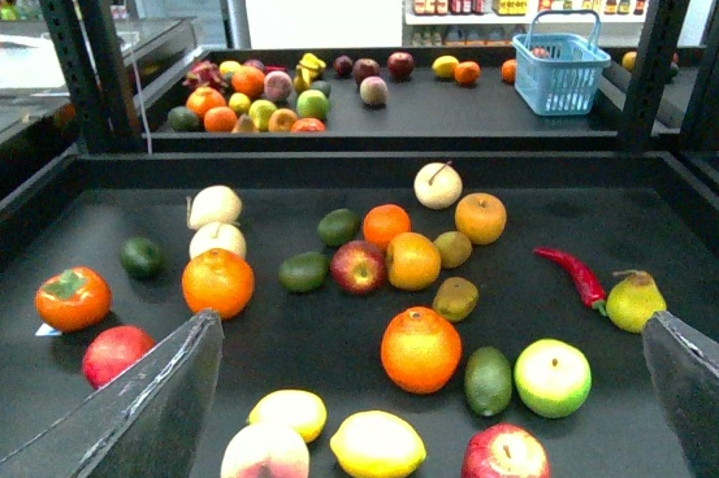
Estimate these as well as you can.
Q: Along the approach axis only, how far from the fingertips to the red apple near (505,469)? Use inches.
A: 8.4 inches
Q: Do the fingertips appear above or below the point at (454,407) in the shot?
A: above
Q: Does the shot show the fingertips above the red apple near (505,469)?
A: yes
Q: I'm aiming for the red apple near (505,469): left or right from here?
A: right
